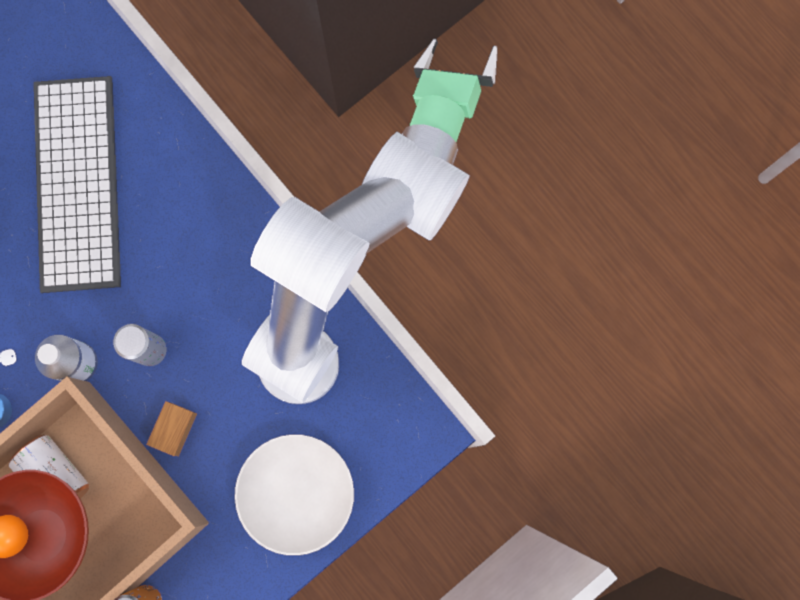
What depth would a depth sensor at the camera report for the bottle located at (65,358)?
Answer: around 1.65 m
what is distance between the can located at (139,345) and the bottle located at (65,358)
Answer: around 0.12 m
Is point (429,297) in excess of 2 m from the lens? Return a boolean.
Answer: true
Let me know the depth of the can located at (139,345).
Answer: around 1.64 m
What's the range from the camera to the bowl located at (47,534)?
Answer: around 1.66 m
